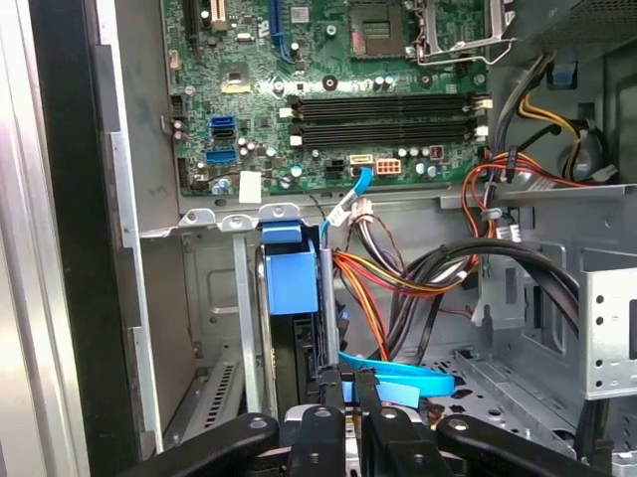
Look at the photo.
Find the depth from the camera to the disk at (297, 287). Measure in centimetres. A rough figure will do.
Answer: Roughly 17 centimetres.
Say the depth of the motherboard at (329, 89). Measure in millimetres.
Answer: Maybe 305 millimetres.
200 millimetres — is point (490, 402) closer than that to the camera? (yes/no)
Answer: no
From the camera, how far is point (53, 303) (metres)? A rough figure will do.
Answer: Roughly 0.32 metres.
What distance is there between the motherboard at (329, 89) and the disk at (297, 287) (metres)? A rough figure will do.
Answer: 0.19 metres
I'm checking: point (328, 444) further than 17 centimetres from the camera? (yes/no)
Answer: no
